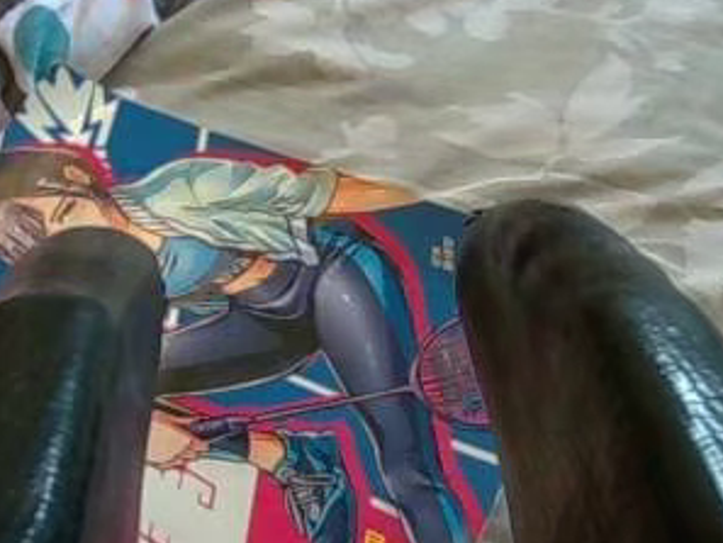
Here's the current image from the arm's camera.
Question: Quick one: the spot at (120, 539) nearer the lens than the spot at (290, 203)?
Answer: yes

Question: Report the depth value at the spot at (707, 225).
Answer: 0.349 meters

Question: Along the viewing direction, how far away is the spot at (18, 113)?
Answer: 0.353 meters

Question: What's the camera's distance to the spot at (47, 88)?
Answer: 0.359 meters

